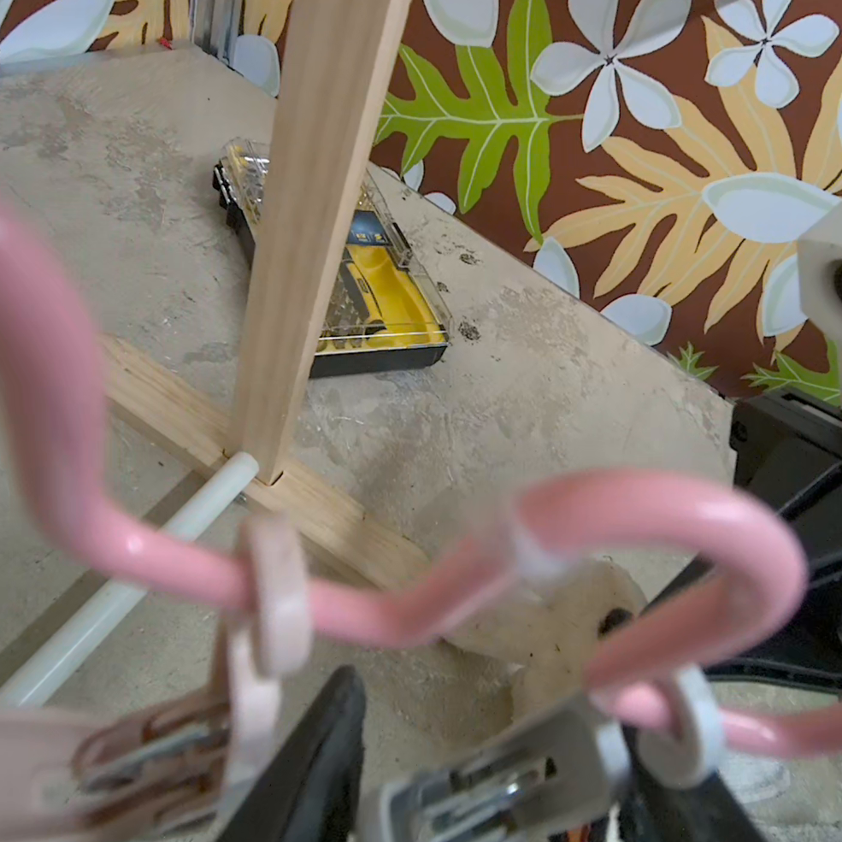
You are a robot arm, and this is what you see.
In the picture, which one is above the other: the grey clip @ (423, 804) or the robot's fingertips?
the robot's fingertips
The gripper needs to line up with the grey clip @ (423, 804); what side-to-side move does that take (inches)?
0.4 inches to the left
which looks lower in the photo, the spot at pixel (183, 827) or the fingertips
the spot at pixel (183, 827)
